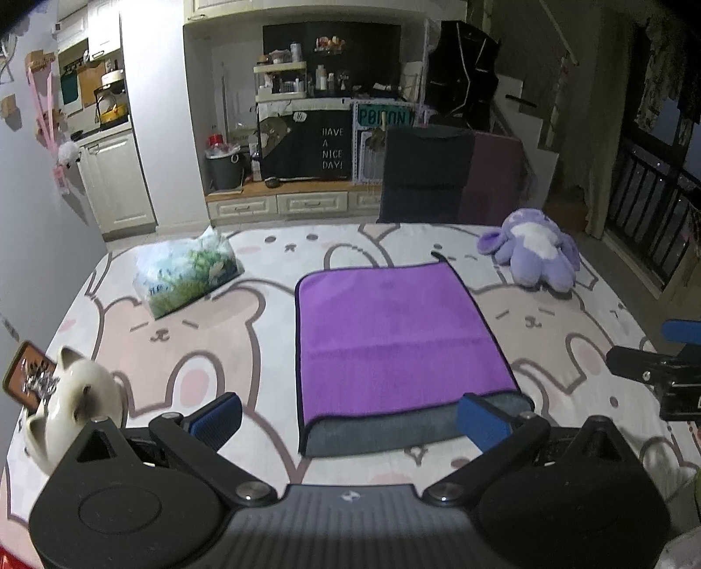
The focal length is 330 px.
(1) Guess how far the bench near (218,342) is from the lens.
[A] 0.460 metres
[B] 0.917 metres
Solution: [A] 0.460 metres
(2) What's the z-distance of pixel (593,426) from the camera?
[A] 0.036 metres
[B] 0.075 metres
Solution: [B] 0.075 metres
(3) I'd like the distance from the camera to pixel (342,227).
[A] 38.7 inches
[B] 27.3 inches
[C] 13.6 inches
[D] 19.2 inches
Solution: [B] 27.3 inches
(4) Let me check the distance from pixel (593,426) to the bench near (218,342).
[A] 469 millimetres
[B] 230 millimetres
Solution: [A] 469 millimetres
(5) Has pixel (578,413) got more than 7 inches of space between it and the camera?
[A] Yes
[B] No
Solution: [A] Yes
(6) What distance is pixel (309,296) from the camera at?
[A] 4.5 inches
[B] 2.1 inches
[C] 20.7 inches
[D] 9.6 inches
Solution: [C] 20.7 inches
